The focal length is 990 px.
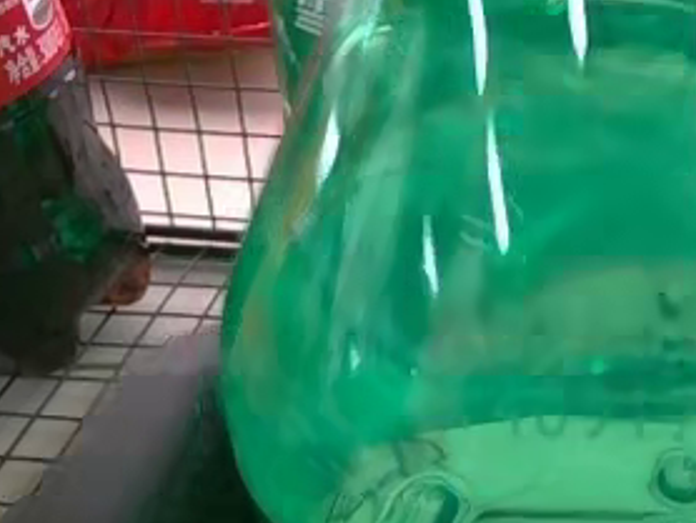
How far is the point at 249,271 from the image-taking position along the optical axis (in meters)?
0.070

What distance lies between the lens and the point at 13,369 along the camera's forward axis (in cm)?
27.4

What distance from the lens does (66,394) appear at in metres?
0.267

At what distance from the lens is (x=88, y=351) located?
0.912ft

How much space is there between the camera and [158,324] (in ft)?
0.925

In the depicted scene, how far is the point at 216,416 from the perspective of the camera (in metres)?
0.075

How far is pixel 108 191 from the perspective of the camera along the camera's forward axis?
0.246 meters

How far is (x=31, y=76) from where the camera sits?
21.8 centimetres
